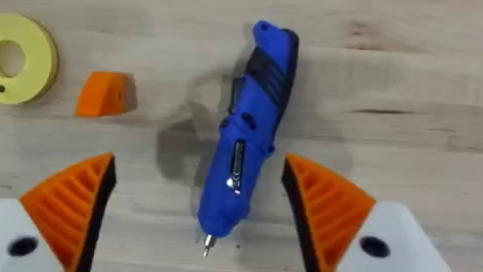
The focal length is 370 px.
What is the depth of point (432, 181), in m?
0.376
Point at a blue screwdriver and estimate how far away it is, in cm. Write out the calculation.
Location: (261, 88)
Opposite edges: (218, 237), (278, 28)
Apparent size = sqrt((278 - 218)^2 + (237 - 28)^2) = 217 px
Real size ≈ 20.1 cm
Distance = focal length * real size / apparent size = 370 * 20.1 / 217 = 34.3 cm
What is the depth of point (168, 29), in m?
0.372
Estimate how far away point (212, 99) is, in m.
0.378
